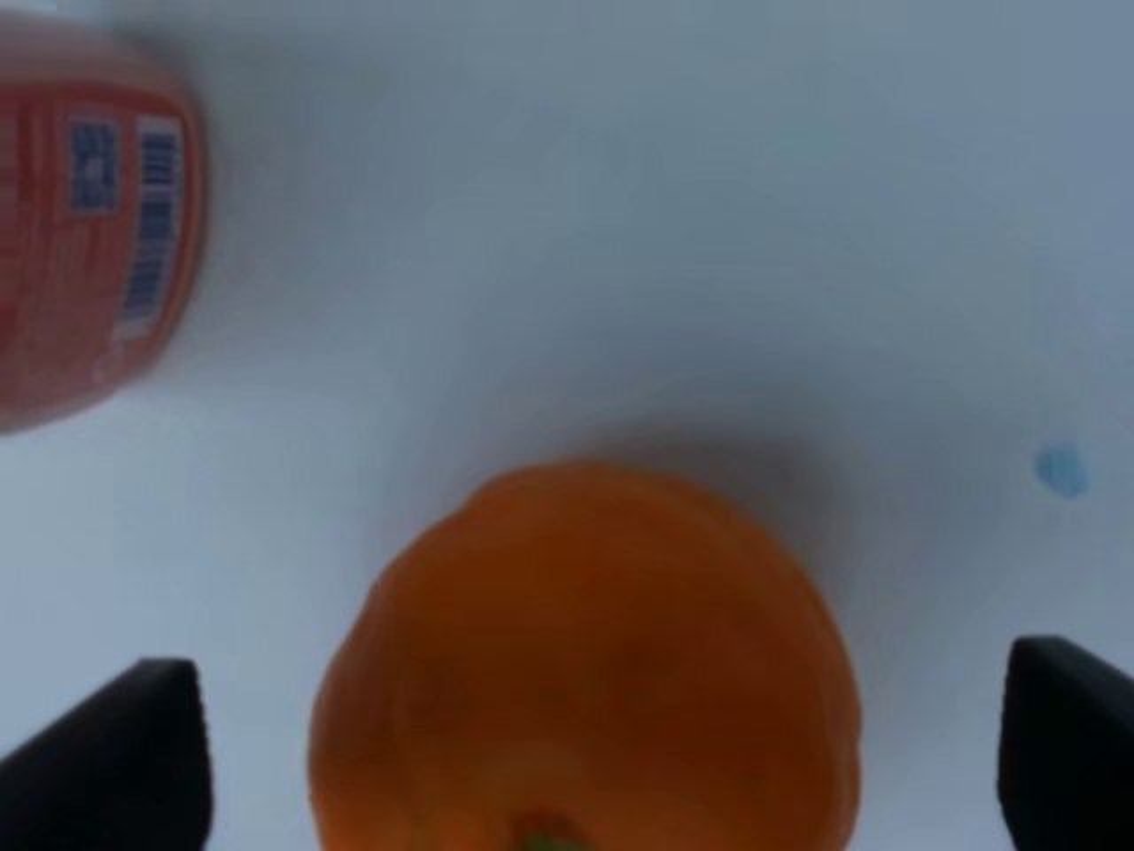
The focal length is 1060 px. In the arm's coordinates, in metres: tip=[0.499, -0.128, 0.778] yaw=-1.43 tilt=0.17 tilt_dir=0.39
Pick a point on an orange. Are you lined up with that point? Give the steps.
Orange: at (585, 656)
Spot straight below the gripper: (605, 707)
Gap right in the image ≈ -0.002 m
Gap up in the image ≈ 0.005 m
Image right, in the arm's axes = (cos(yaw), sin(yaw)) = (cos(-1.43), sin(-1.43)) = (0.140, -0.990)
Image up, in the arm's axes = (-sin(yaw), cos(yaw)) = (0.990, 0.140)
Move = gap right × image right + gap up × image up = -0.002 × (0.140, -0.990) + 0.005 × (0.990, 0.140) = (0.005, 0.003) m
Goal = tip + move = (0.499, -0.128) + (0.005, 0.003) = (0.504, -0.125) m
Length of the move = √(0.005² + 0.003²) = 0.006 m
Lined up (within 0.02 m)? 0.006 < 0.02, so yes
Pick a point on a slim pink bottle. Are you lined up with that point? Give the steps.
Slim pink bottle: at (89, 213)
Spot straight below the gripper: (605, 707)
Gap right in the image ≈ -0.062 m
Gap up in the image ≈ 0.054 m
Image right, in the arm's axes = (cos(yaw), sin(yaw)) = (cos(-1.43), sin(-1.43)) = (0.140, -0.990)
Image up, in the arm's axes = (-sin(yaw), cos(yaw)) = (0.990, 0.140)
Move = gap right × image right + gap up × image up = -0.062 × (0.140, -0.990) + 0.054 × (0.990, 0.140) = (0.045, 0.069) m
Goal = tip + move = (0.499, -0.128) + (0.045, 0.069) = (0.544, -0.059) m
Length of the move = √(0.045² + 0.069²) = 0.082 m
Lined up (within 0.02 m)? 0.082 ≥ 0.02, so no
